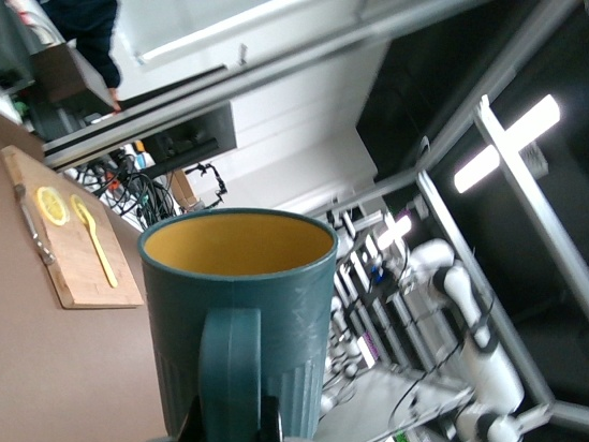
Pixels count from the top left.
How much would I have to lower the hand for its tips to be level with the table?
8.4 in

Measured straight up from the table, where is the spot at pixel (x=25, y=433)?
0.0 in

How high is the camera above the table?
9.5 in

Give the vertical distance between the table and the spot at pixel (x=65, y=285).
0.6 in

